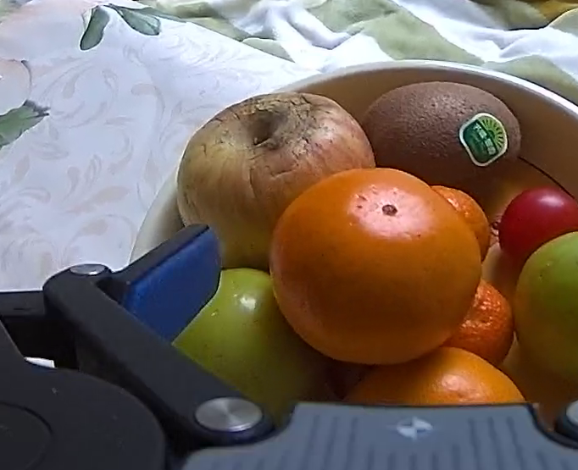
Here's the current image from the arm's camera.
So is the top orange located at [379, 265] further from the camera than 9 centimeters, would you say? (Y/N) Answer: Y
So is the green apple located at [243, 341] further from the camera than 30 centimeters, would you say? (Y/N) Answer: N
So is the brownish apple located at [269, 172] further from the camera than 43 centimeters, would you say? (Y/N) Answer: N
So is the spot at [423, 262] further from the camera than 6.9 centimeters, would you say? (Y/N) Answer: Y
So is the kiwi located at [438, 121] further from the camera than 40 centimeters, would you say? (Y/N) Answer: N
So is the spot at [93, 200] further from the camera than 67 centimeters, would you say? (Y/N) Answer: N
